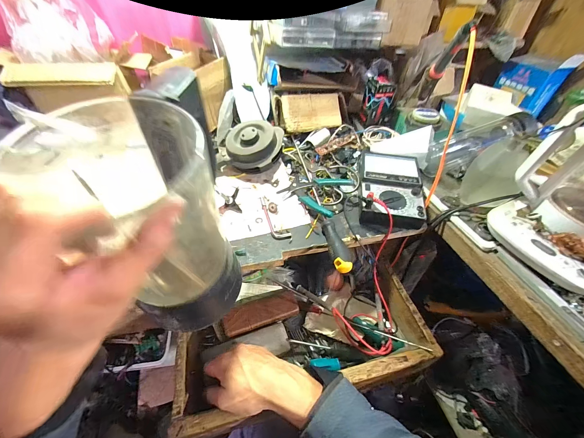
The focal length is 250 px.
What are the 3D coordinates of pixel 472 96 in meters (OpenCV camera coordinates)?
(0.416, -0.283, 0.585)

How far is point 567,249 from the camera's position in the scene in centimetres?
36.4

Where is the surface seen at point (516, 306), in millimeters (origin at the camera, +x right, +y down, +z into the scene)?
(319, 125, 360)

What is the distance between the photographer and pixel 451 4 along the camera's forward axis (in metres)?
0.62

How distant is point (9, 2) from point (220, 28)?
0.48 m

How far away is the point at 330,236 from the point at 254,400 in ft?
0.80

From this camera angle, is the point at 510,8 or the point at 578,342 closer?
the point at 578,342

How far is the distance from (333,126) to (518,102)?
55.7 cm

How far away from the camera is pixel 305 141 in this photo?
597mm

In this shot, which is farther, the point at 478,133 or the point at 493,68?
the point at 493,68

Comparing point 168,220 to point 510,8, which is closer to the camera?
point 168,220

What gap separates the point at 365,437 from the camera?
0.936 ft

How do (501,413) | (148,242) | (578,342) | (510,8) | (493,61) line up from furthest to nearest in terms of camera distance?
(493,61), (510,8), (501,413), (578,342), (148,242)

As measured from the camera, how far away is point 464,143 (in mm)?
575

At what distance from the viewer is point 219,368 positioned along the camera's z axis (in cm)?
35.1

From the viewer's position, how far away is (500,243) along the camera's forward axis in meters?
0.40

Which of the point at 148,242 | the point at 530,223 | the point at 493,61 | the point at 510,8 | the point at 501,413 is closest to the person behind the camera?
the point at 148,242

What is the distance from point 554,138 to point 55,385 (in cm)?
59.5

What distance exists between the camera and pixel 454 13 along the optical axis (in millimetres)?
628

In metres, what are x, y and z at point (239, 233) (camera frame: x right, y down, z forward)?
(-0.089, 0.025, 0.430)

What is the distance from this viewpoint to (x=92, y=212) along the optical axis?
0.427 feet

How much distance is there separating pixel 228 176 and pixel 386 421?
1.595 feet
